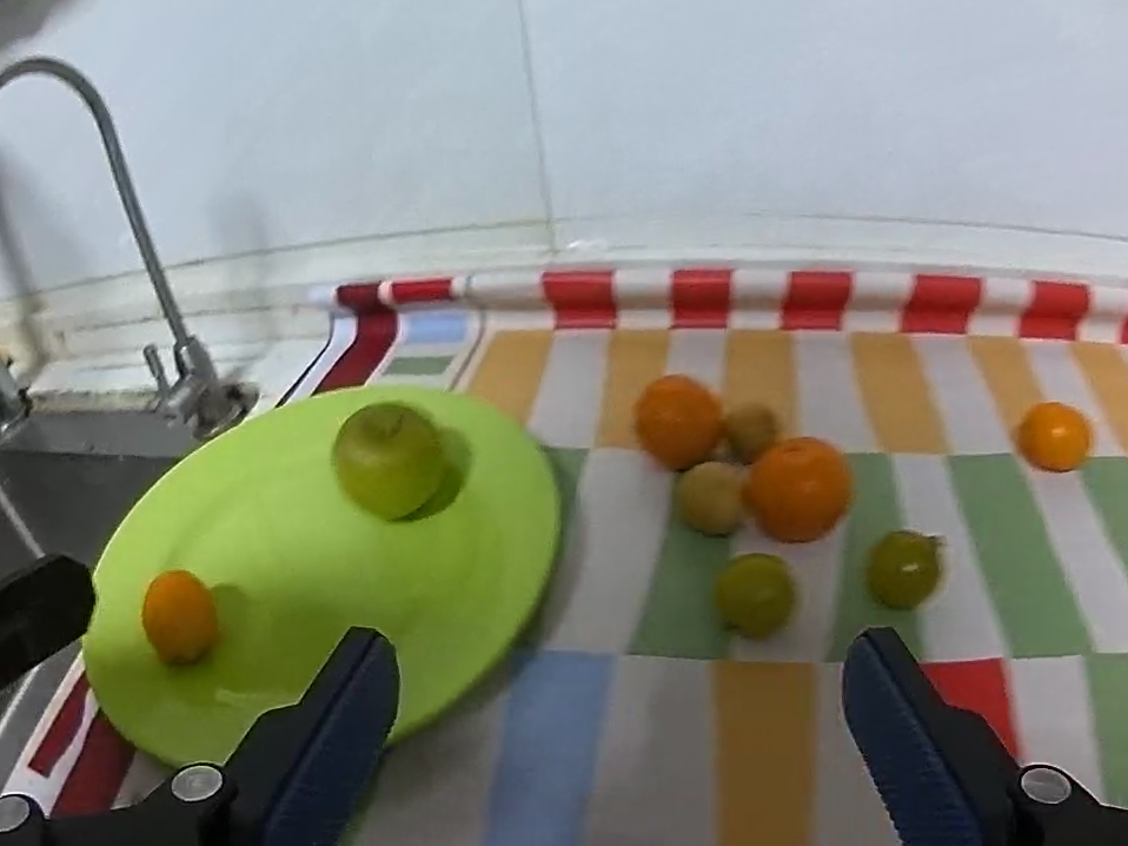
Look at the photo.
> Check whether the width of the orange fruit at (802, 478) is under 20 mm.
no
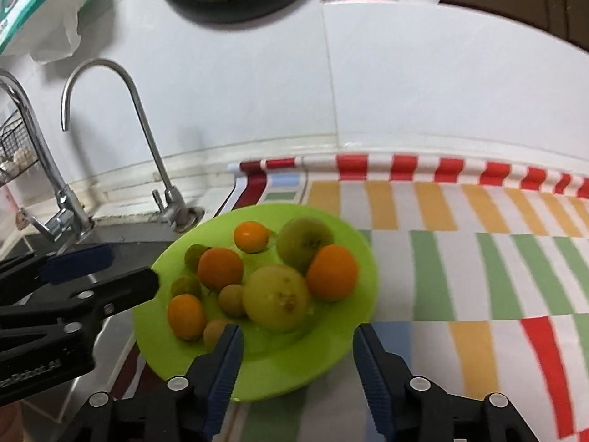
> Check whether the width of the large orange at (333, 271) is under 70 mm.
yes
